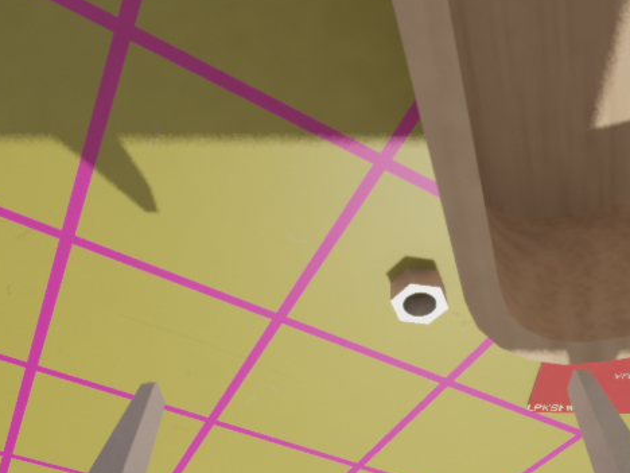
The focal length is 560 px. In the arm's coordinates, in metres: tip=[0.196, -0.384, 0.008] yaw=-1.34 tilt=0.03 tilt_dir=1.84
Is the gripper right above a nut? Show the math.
Nut: at (420, 305)
Spot straight below the gripper: (368, 264)
Offset right in the image ≈ 0.014 m
Offset up in the image ≈ -0.011 m
Image right, in the arm's axes = (cos(yaw), sin(yaw)) = (cos(-1.34), sin(-1.34)) = (0.229, -0.973)
Image up, in the arm's axes = (-sin(yaw), cos(yaw)) = (0.973, 0.229)
Move = offset right × image right + offset up × image up = 0.014 × (0.229, -0.973) + (-0.011) × (0.973, 0.229) = (-0.007, -0.016) m
Goal = tip + move = (0.196, -0.384) + (-0.007, -0.016) = (0.189, -0.400) m
Length of the move = √((-0.007)² + (-0.016)²) = 0.017 m
Lined up (within 0.02 m)? 0.017 < 0.02, so yes
